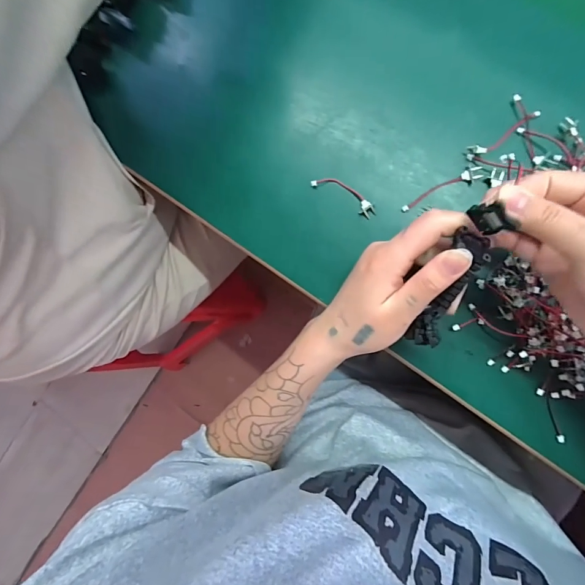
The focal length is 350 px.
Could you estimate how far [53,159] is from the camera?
30.2 centimetres

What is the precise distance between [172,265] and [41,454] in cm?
129.1

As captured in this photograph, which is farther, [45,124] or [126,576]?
[45,124]

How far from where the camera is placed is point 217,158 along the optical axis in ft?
1.459

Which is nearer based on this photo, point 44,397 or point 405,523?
point 405,523

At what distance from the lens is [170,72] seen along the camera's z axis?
382 millimetres

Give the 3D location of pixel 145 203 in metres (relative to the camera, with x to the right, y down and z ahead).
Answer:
(-0.173, -0.104, 0.410)

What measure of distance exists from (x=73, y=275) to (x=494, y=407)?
428 mm

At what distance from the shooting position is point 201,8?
367 millimetres

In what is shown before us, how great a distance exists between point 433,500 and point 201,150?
43.6 cm

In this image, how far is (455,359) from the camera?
29.6cm

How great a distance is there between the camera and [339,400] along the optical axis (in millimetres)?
427

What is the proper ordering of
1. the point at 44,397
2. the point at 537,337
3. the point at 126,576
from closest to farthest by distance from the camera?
the point at 126,576
the point at 537,337
the point at 44,397

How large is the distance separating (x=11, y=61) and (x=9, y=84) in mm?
14

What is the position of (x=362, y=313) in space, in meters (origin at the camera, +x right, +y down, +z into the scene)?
(0.049, 0.014, 0.244)

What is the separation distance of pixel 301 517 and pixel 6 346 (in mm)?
382

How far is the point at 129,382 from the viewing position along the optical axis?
4.091ft

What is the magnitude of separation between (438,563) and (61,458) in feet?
4.978

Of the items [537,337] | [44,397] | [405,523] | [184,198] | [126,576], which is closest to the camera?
[126,576]

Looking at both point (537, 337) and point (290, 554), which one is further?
point (537, 337)

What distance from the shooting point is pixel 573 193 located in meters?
0.203

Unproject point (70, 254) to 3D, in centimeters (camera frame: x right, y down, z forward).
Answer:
(-23.0, -3.9, 36.2)

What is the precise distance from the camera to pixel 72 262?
1.207ft
